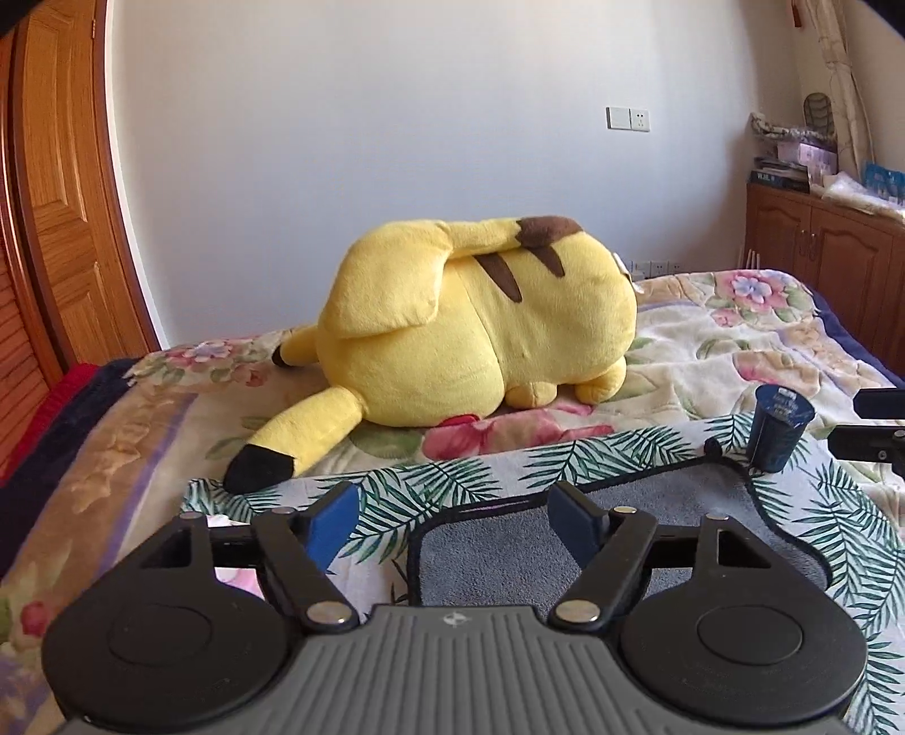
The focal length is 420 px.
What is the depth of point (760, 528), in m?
0.257
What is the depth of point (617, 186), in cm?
129.4
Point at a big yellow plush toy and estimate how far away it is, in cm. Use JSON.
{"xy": [441, 320], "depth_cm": 42.9}
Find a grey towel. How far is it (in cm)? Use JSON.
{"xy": [495, 560], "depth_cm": 28.0}
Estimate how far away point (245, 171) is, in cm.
116.4
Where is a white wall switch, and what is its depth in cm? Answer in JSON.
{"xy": [639, 116], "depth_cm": 115.2}
